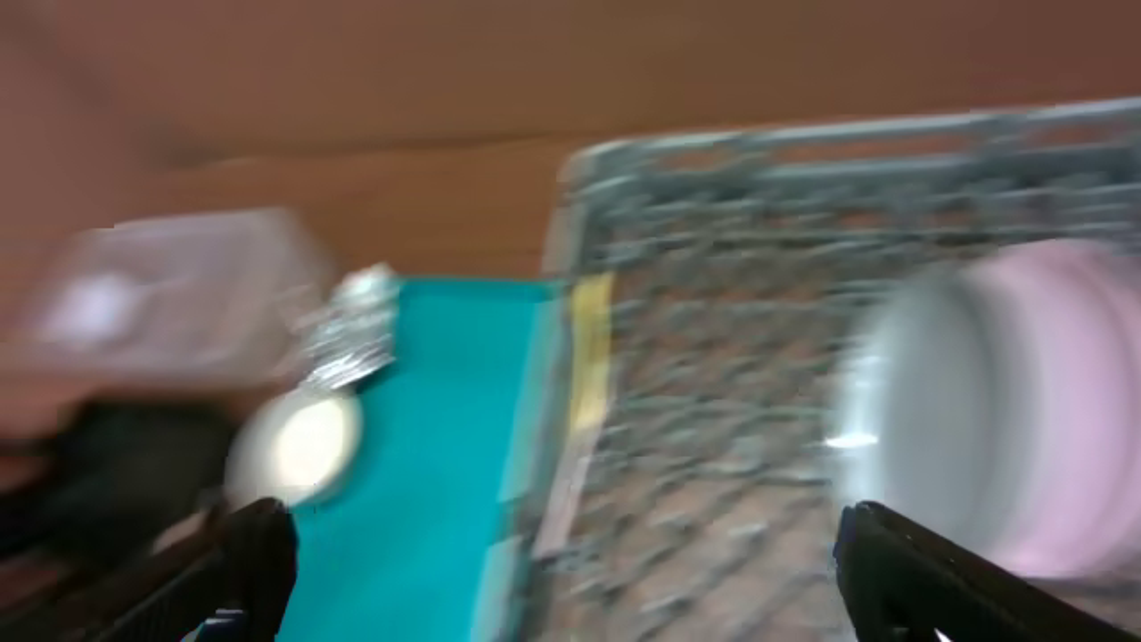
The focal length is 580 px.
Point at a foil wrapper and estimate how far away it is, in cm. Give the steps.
Position in the image: (350, 336)
Edge pixels: (345, 386), (354, 274)
Size in pixels = sqrt((354 - 345)**2 + (386 - 274)**2) = 112 px
Actual size ~ 12.1 cm
Distance from the camera = focal length * actual size / size in pixels = 580 * 12.1 / 112 = 62.7 cm
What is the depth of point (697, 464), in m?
0.470
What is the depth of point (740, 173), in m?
0.529
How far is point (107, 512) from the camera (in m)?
0.653
